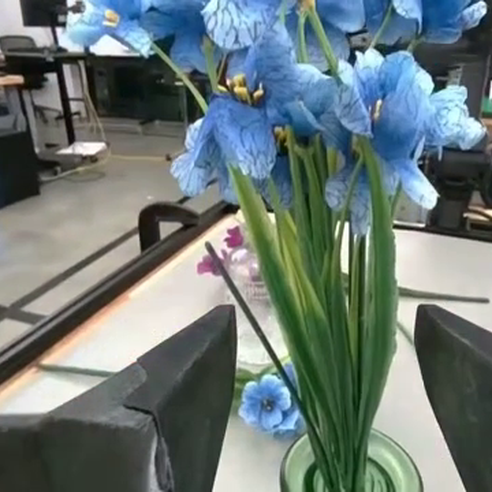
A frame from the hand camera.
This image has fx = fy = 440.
From the fingertips, the distance to the stems located at [323, 315] comes to 1.5 cm.
